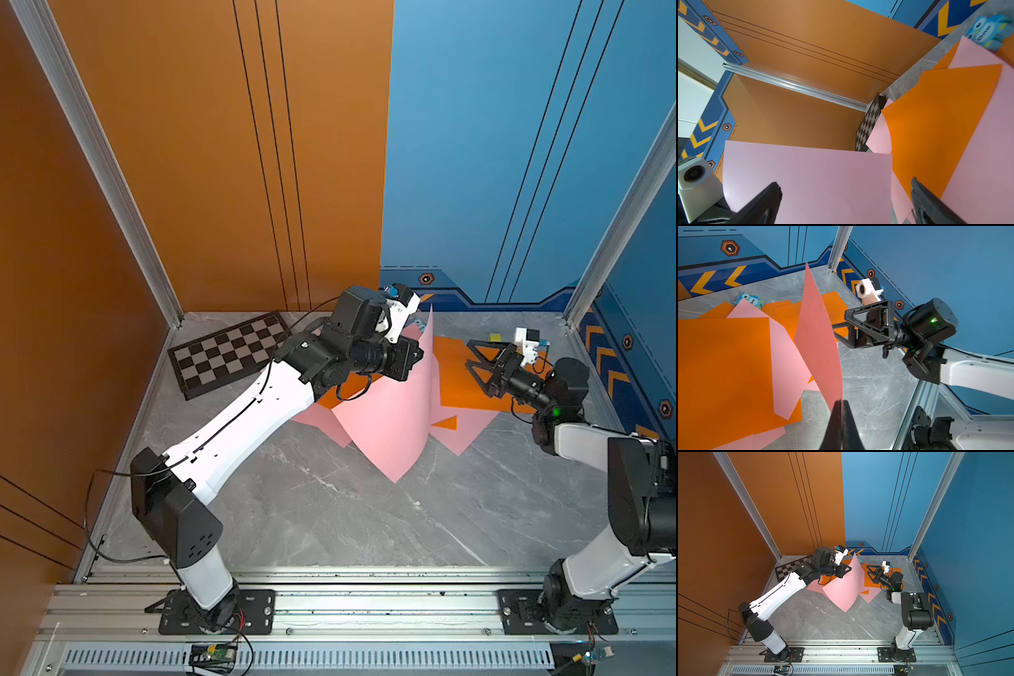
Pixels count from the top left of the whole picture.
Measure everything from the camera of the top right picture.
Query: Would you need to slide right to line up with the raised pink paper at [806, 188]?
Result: no
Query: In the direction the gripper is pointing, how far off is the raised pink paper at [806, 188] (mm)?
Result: 38
